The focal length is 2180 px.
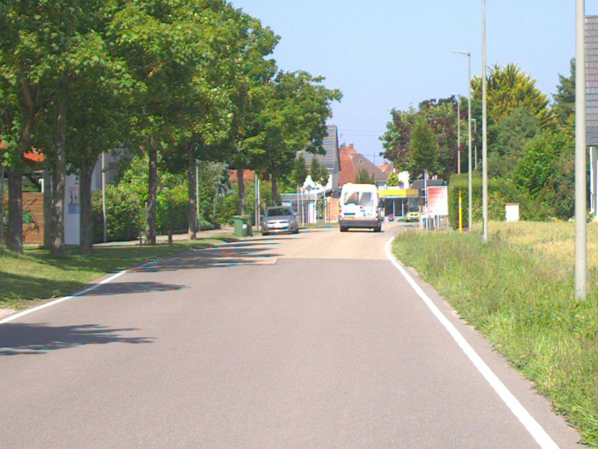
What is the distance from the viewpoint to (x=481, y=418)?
625 inches

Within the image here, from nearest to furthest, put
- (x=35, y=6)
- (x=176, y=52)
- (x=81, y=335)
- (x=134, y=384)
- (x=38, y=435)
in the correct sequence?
(x=38, y=435)
(x=134, y=384)
(x=81, y=335)
(x=35, y=6)
(x=176, y=52)

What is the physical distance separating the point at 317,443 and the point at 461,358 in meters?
7.67

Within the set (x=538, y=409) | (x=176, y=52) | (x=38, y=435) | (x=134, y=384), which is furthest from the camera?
(x=176, y=52)

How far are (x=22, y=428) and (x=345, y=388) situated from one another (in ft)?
12.9

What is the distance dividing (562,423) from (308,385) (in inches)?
140

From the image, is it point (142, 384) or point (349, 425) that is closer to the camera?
point (349, 425)

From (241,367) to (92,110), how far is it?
40.3 metres

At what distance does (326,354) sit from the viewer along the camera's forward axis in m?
22.2

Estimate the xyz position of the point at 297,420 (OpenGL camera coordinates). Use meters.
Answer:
(-0.01, -1.39, -15.56)

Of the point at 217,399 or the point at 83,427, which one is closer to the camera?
the point at 83,427

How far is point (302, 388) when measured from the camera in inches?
713

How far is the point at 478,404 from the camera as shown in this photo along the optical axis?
670 inches

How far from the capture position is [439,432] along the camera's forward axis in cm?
1485

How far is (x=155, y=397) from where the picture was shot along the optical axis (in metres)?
17.3

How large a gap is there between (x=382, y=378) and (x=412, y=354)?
2.84 metres

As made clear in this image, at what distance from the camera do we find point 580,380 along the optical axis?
17.3 metres

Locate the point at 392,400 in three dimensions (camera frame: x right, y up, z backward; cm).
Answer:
(75, -139, -1732)

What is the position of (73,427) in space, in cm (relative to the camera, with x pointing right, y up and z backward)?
(-155, -139, -1506)

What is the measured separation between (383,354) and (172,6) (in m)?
28.8

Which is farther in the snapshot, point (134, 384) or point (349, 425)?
point (134, 384)

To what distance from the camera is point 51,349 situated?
2288cm

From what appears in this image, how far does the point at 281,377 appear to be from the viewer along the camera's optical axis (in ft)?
63.8
